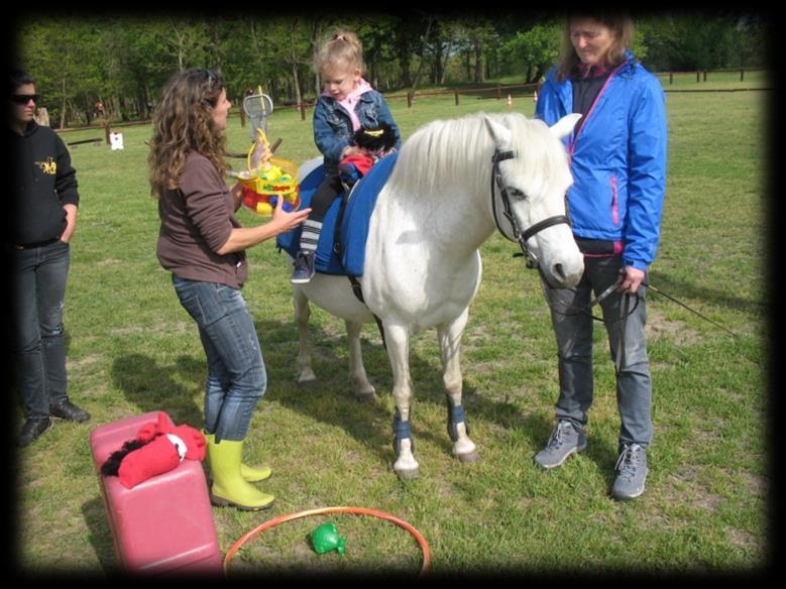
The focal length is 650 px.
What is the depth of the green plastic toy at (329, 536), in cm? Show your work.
Opposite edges: (309, 538), (345, 538)
Physical size ≈ 17.8 cm
Apparent size = 345 - 309 = 36 px
Depth = focal length * physical size / apparent size = 650 * 17.8 / 36 = 321.4 cm
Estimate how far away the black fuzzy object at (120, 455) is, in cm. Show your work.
Opposite edges: (137, 439), (104, 476)
Physical size ≈ 21.5 cm
Apparent size = sqrt((137 - 104)^2 + (476 - 439)^2) = 50 px
Depth = focal length * physical size / apparent size = 650 * 21.5 / 50 = 279.5 cm
